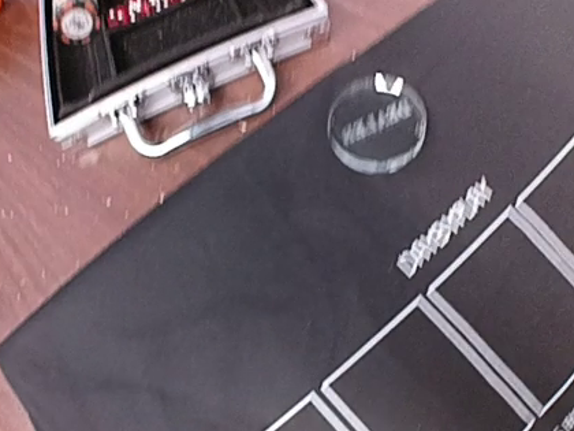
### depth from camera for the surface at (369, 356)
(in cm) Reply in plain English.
I'd say 23.5 cm.

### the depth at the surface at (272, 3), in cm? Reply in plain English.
32.8 cm or so.

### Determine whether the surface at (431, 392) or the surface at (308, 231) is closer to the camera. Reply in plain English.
Going with the surface at (431, 392).

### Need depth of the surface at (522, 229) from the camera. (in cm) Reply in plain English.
24.7 cm.

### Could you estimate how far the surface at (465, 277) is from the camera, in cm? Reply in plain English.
Somewhere near 24.3 cm.

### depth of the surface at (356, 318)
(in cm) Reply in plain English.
24.3 cm from the camera.

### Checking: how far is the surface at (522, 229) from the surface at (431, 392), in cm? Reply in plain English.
10.8 cm

